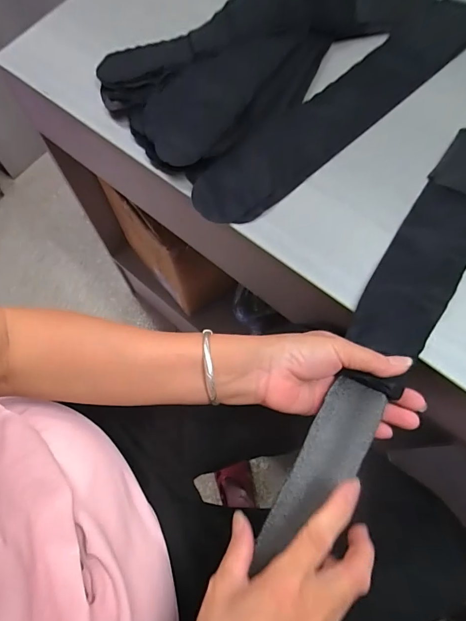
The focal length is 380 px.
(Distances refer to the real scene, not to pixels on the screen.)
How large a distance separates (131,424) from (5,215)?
1260 mm

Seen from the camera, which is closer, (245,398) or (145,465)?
(245,398)

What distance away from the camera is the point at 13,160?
1351 mm

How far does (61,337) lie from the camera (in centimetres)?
29.9

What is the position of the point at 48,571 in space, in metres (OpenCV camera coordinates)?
(-0.120, 0.170, 0.223)

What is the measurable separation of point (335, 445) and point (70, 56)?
23.61 inches

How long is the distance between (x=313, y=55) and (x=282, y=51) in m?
0.04

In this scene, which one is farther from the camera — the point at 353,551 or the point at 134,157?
the point at 134,157

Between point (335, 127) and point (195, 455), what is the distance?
40.5 cm

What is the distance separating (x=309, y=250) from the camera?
1.363 ft

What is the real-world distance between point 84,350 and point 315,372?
18.9 cm

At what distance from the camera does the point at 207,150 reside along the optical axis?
0.45 meters

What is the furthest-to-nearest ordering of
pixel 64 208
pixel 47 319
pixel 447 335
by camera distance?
pixel 64 208 > pixel 447 335 > pixel 47 319

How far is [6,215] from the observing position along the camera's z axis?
1321mm

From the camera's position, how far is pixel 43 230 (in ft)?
4.20

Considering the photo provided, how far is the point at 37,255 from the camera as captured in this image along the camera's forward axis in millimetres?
1279

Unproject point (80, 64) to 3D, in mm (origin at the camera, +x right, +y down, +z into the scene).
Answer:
(-212, -333, 535)

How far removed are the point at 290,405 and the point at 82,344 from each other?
179 mm

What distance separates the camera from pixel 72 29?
22.40 inches

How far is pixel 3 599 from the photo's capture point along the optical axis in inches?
6.96

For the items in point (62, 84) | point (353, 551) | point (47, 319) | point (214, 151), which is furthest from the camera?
point (62, 84)

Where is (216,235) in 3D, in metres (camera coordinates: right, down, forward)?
(-0.022, -0.085, 0.467)

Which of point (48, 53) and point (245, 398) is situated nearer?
point (245, 398)
